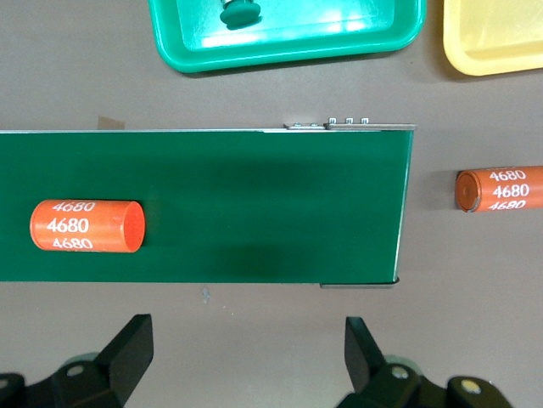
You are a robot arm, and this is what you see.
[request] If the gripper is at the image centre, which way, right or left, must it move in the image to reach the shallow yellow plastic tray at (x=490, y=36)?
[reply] right
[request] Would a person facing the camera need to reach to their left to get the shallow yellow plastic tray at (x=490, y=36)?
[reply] yes
